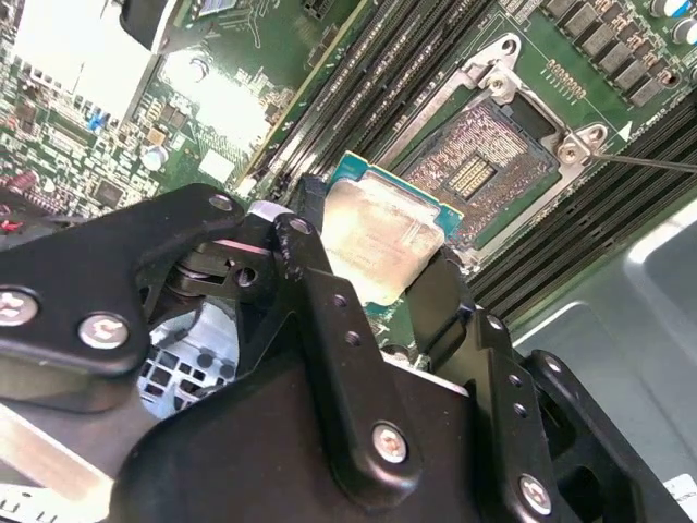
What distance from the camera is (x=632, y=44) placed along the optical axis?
0.538 feet

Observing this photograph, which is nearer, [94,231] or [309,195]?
[94,231]

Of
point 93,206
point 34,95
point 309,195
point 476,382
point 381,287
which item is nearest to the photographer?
point 476,382

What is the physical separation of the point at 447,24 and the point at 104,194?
17.2cm

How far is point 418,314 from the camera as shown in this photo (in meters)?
0.143

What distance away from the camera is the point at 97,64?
16.7 centimetres

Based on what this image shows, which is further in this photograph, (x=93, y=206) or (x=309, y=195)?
(x=93, y=206)

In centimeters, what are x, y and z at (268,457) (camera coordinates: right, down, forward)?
(-1.1, 2.7, 5.9)

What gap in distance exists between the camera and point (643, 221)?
20.5 centimetres

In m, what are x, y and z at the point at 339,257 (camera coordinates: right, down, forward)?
(-0.002, -0.001, 0.148)

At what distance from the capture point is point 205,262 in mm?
99

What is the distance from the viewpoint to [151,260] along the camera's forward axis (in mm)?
79

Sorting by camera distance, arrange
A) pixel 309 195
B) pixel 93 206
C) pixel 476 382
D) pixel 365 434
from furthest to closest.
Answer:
pixel 93 206 > pixel 309 195 > pixel 476 382 > pixel 365 434

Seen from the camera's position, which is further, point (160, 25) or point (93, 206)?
point (93, 206)

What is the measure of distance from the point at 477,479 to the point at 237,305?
0.066m

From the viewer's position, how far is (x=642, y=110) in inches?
7.04

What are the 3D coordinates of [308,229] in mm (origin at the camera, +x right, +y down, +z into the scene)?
(-10, -8, 113)

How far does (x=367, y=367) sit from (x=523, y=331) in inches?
7.86

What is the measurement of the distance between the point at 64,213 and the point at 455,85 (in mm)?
196

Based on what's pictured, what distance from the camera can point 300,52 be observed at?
170mm

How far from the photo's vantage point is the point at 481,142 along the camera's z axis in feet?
0.609

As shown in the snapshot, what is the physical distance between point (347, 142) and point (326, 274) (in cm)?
10.8

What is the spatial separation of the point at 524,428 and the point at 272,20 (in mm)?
161
